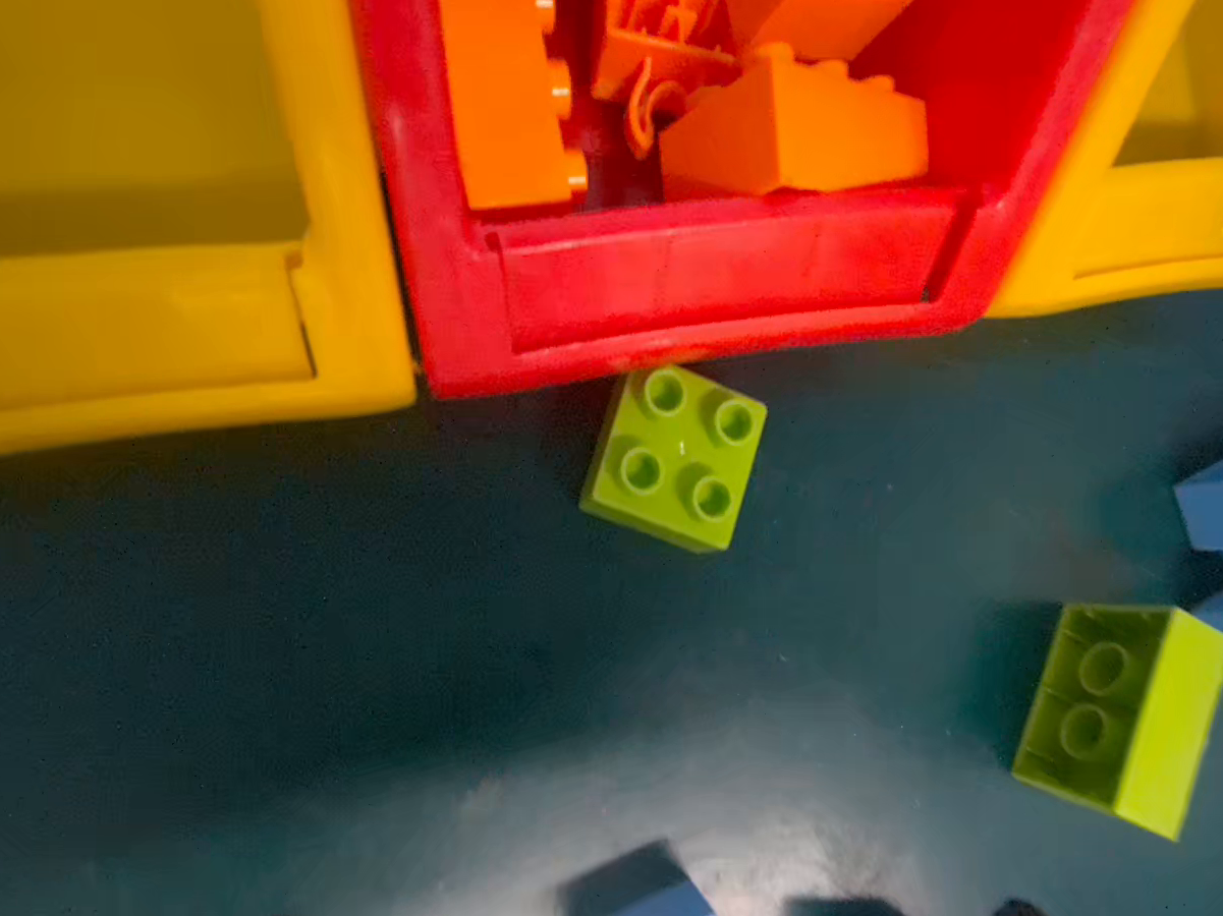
Measure the width of the small green brick from the image. Answer in cm. Just the number.
3.4
Say the depth of the small green brick. Answer in cm. Just the number.
14.7
